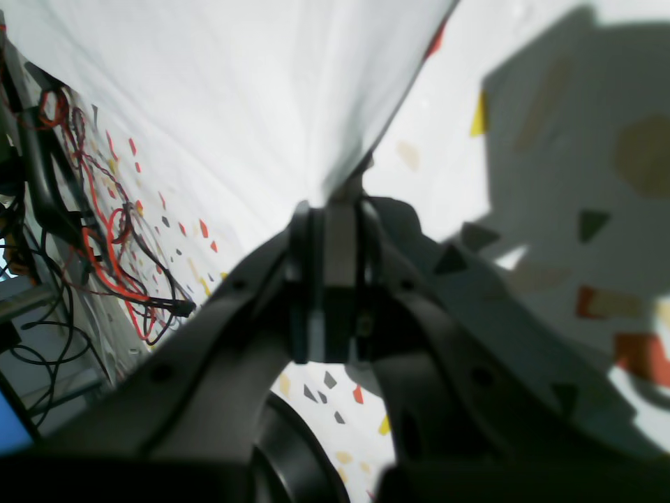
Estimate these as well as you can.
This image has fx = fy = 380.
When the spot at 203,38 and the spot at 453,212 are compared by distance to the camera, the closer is the spot at 453,212.
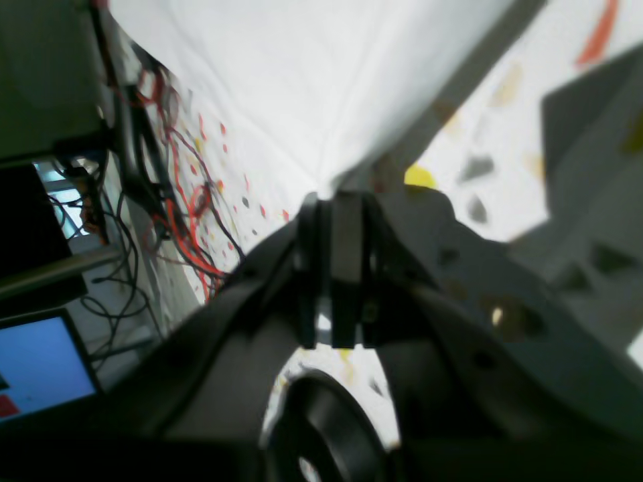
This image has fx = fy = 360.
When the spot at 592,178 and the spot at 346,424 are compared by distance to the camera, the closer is the spot at 592,178.
